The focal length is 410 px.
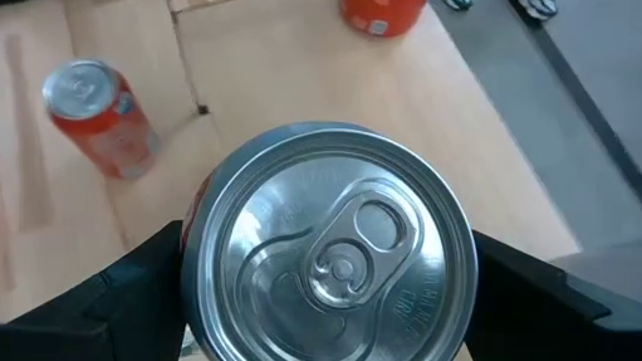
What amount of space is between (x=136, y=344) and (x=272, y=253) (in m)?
0.03

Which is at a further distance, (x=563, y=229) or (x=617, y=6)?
(x=617, y=6)

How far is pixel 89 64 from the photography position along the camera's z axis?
0.30 meters

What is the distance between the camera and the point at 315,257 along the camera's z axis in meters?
0.08

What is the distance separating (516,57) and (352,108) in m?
1.56

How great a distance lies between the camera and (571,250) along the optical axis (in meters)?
0.28

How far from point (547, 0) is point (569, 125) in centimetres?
55.0

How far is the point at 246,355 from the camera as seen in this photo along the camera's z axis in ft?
0.24

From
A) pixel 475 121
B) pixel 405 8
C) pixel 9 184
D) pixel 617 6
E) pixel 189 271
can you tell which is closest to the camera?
pixel 189 271

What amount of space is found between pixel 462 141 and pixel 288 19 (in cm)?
16.0

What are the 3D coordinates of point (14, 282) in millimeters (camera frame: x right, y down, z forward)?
(-281, 94, 352)

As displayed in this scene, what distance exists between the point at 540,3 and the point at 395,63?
172.6 cm

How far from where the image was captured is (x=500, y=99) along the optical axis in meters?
1.53

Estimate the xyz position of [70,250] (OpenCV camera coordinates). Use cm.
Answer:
(-23.6, 6.7, 36.8)

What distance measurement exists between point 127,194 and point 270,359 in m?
0.37

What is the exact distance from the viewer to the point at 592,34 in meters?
1.70

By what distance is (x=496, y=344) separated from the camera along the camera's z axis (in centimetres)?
8.6

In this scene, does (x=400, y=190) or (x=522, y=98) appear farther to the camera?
(x=522, y=98)

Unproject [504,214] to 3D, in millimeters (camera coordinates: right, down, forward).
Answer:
(121, 22, 281)

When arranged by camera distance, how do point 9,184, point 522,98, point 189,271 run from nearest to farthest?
point 189,271, point 9,184, point 522,98

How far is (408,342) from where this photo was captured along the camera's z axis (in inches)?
3.11

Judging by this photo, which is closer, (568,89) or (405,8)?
(405,8)

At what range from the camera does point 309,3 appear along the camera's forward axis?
32.1 centimetres
